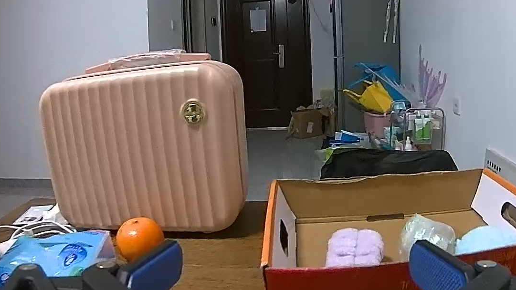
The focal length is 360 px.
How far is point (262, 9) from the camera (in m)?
4.456
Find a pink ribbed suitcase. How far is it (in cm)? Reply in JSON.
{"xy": [146, 140], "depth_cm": 43.5}
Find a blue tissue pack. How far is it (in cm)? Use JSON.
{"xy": [61, 254], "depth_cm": 31.5}
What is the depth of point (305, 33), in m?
4.545
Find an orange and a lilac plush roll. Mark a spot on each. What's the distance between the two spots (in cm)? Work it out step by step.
Orange: pixel (138, 235), depth ≈ 39.8 cm
Lilac plush roll: pixel (350, 246), depth ≈ 35.5 cm
Gap in the image plane ≈ 24.8 cm
Depth gap = 39.8 - 35.5 = 4.3 cm
Distance = √(gap in the image plane² + depth gap²) = √(24.8² + 4.3²) = 25.2 cm
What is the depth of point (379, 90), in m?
2.581
